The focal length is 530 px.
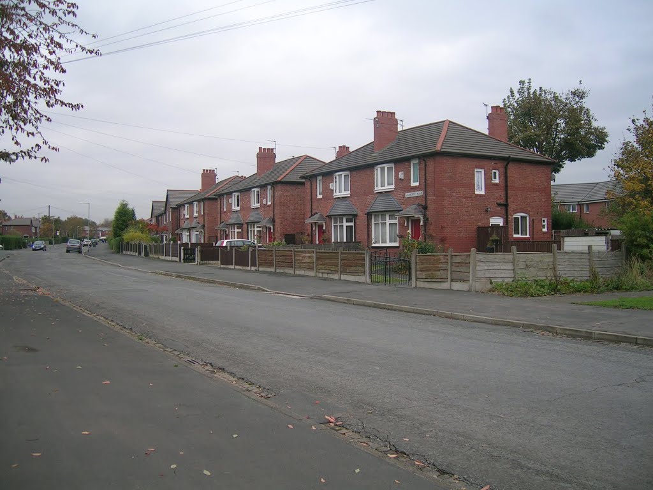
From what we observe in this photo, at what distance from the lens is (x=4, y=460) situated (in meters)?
4.41

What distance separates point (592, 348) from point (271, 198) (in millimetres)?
37603

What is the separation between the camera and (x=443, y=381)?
7297 millimetres

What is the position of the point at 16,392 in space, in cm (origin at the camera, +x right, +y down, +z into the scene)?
(-371, 177, 637)

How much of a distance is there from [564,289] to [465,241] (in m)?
12.0

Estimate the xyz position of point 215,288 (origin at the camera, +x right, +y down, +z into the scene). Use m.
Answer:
(-4.68, 1.85, 22.45)

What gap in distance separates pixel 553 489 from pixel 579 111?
47889mm

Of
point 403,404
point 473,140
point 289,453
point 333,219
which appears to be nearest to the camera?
point 289,453

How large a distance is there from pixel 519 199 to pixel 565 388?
87.7ft

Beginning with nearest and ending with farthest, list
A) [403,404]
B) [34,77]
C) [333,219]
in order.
[403,404], [34,77], [333,219]

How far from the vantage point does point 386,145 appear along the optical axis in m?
34.7

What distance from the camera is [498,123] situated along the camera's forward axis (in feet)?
112

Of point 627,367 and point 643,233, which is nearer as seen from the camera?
point 627,367

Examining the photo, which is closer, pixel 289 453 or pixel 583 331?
pixel 289 453

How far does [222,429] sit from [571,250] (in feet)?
61.6

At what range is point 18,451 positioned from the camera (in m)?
4.62

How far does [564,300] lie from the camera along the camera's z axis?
16.0 metres

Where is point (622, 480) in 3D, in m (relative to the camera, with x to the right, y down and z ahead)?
(2.41, 1.92, 4.32)

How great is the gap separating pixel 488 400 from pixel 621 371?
2917mm

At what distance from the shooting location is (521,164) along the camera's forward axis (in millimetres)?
32188

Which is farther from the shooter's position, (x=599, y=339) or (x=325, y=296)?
(x=325, y=296)

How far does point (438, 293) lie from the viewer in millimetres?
18250

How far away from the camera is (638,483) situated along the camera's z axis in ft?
14.0
